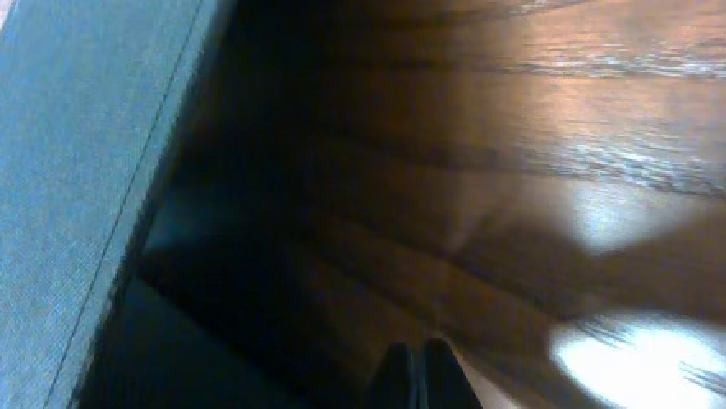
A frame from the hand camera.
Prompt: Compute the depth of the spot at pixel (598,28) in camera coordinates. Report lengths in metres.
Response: 0.069 m

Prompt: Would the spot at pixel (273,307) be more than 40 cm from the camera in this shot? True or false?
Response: False

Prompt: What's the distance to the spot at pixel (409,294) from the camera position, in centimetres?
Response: 10.8 cm

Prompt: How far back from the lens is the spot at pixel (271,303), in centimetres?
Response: 15.3 cm

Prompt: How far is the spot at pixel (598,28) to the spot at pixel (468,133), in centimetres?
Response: 2.7 cm

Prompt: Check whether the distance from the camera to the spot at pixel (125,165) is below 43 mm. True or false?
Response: False

